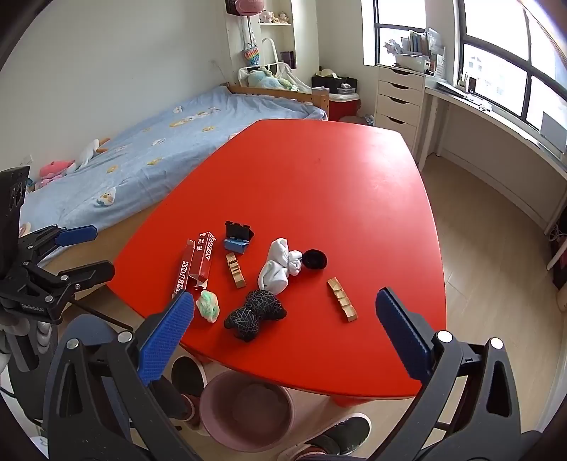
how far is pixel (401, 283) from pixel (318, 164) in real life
0.314 m
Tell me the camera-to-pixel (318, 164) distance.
0.464 m
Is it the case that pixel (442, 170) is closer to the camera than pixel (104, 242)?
no
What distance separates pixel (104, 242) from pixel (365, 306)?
0.799 m
